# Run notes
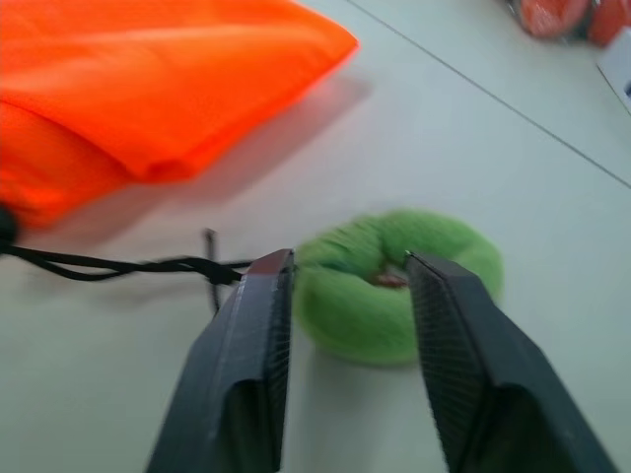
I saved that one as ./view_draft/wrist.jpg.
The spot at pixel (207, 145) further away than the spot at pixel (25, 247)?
Yes

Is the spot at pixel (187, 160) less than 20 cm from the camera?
Yes

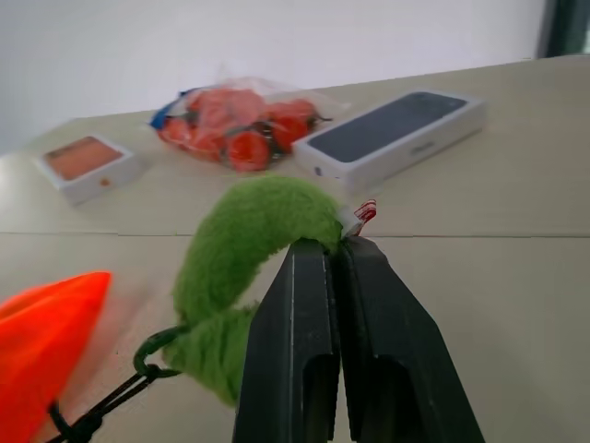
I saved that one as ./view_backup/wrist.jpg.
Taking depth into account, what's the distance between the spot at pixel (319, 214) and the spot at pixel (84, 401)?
They're about 19.2 cm apart.

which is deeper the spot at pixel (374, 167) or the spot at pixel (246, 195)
It would be the spot at pixel (374, 167).

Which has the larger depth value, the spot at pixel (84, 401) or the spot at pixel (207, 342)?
The spot at pixel (84, 401) is the farther one.

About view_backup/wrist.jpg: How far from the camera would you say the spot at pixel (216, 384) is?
Estimated at 10.1 cm.

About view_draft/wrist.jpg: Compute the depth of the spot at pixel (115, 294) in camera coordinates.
About 12.2 cm from the camera.

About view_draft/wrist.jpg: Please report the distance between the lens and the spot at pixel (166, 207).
Close to 14.7 cm.

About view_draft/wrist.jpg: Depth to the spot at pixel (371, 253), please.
It's about 13.5 cm away.

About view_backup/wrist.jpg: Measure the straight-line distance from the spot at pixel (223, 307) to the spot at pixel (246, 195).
3.3 cm

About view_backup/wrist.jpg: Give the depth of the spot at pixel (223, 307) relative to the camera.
9.9 cm from the camera.

